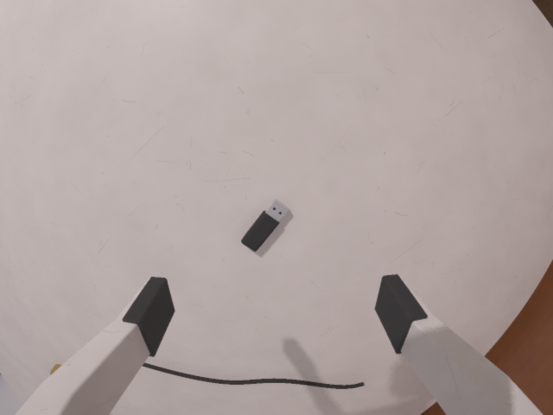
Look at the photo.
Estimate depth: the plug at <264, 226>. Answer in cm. Around 18.6 cm.
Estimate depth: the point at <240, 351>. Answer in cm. Around 23.9 cm.
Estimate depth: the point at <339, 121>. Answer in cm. Around 17.0 cm.
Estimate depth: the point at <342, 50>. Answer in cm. Around 15.4 cm.
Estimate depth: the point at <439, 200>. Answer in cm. Around 19.0 cm.
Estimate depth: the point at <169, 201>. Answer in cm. Around 18.6 cm.
